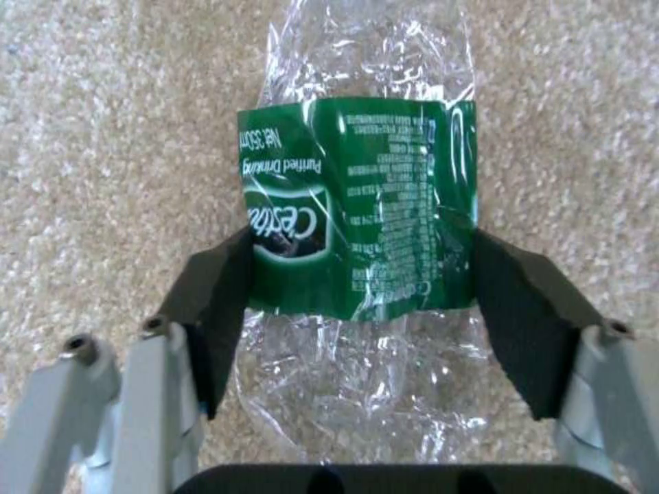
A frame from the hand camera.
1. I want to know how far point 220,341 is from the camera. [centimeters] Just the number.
9.6
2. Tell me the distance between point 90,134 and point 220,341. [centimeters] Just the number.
10.0
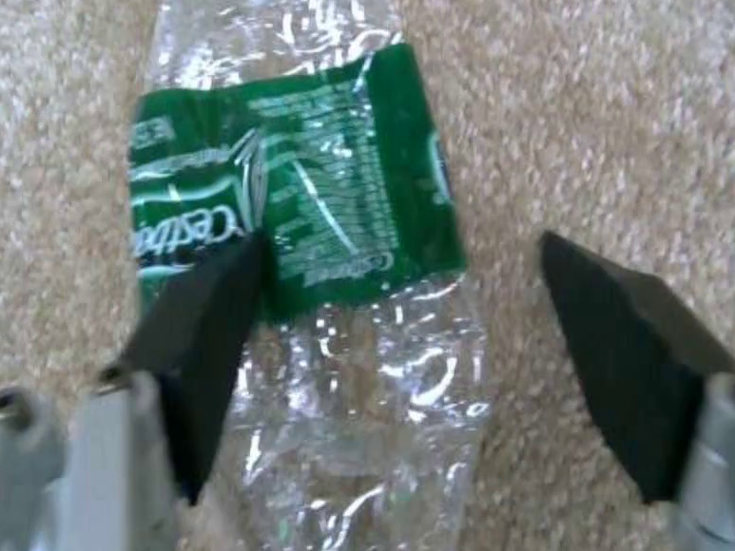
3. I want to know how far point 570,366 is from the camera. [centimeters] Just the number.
12.1
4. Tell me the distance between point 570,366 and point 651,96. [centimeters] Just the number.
6.8
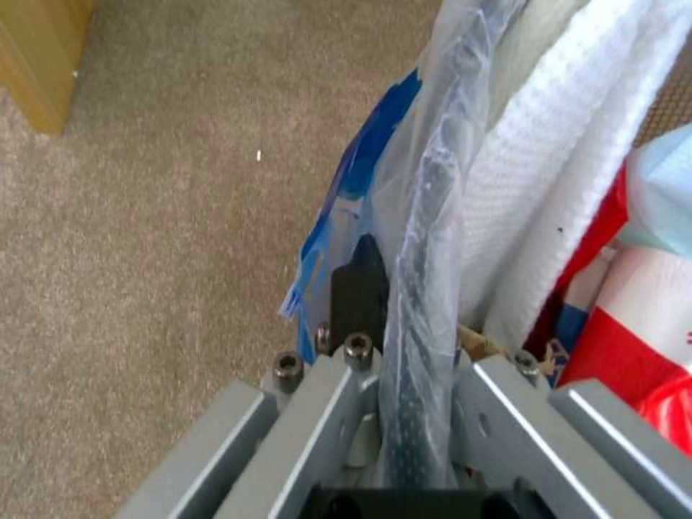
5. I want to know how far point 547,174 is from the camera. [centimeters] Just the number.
12.4
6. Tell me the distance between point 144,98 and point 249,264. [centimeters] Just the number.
20.7
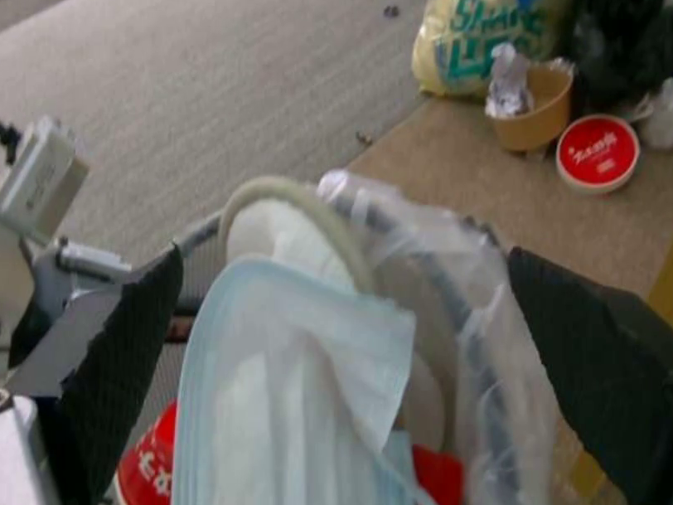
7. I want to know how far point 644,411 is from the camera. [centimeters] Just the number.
8.1
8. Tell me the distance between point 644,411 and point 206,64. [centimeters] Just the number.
128.1
